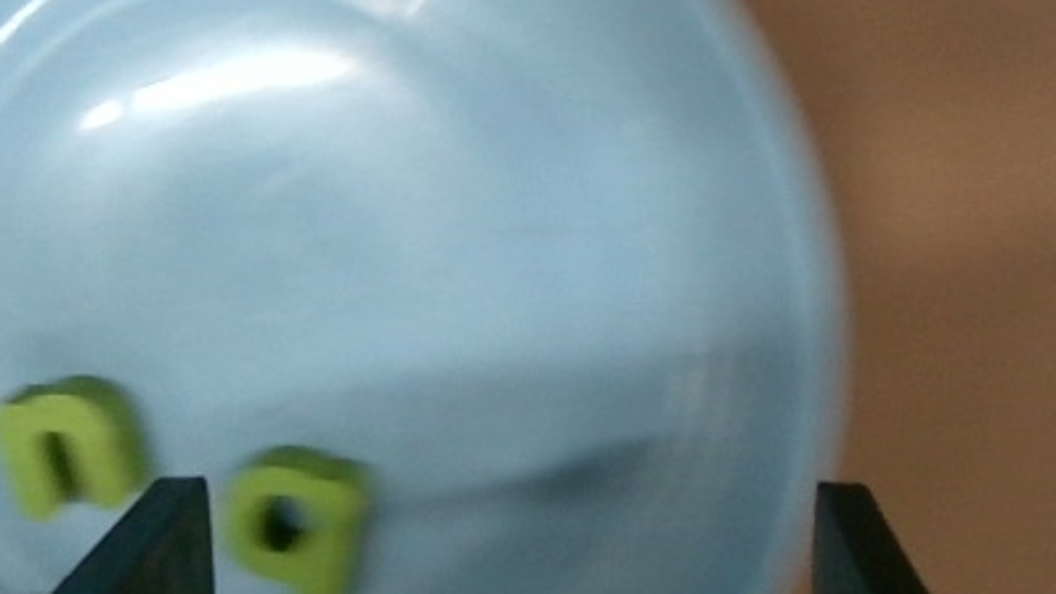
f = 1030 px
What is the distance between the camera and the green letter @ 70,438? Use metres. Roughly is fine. It's 0.18 metres away.
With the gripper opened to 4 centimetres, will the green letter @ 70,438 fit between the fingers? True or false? True
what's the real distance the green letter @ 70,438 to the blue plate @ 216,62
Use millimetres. Around 73 millimetres, point to point.
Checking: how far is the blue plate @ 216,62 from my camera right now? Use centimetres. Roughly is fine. 18 centimetres.
